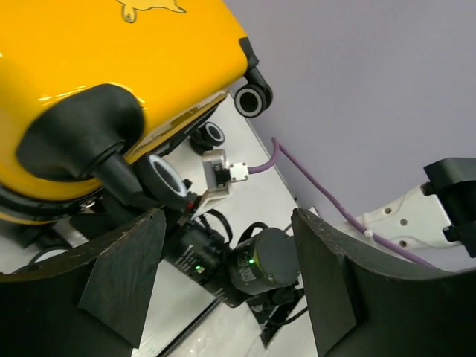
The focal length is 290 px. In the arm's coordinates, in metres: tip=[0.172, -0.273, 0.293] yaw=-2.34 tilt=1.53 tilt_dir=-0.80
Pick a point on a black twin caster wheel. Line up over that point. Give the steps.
Black twin caster wheel: pixel (209, 135)
Where the gripper would land: (161, 254)
Offset right in the picture ≈ 0.144 m
Offset up in the picture ≈ 0.341 m
Picture right, in the arm's axes = (cos(yaw), sin(yaw)) = (cos(-2.34), sin(-2.34)) = (-0.696, -0.718)
Picture up, in the arm's axes = (-sin(yaw), cos(yaw)) = (0.718, -0.696)
Move = offset right * picture right + offset up * picture up = 0.144 * (-0.696, -0.718) + 0.341 * (0.718, -0.696) = (0.145, -0.341) m
Target = tip + move = (0.172, -0.273) + (0.145, -0.341) = (0.317, -0.614) m
Distance to move = sqrt(0.145^2 + (-0.341)^2) = 0.371 m
Lined up already (within 0.02 m)? 0.371 >= 0.02, so no
